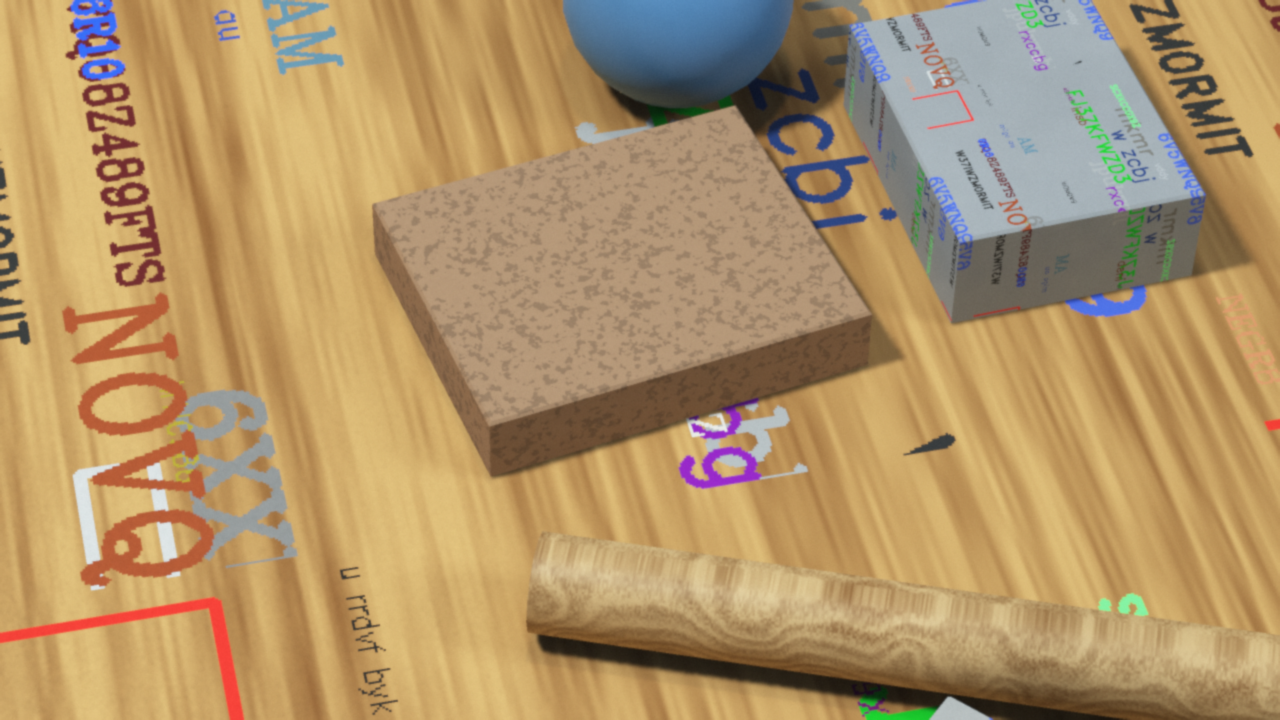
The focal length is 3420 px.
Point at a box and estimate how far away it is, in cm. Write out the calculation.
Location: (618, 288)
Edges: (421, 343), (814, 226)
Size in the image = √((814 - 421)² + (343 - 226)²) = 410 px
True size ≈ 10.7 cm
Depth = focal length · true size / size in the image = 3420 · 10.7 / 410 = 89.3 cm
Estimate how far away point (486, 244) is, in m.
0.887
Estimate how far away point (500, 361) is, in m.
0.858
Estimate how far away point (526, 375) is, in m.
0.855
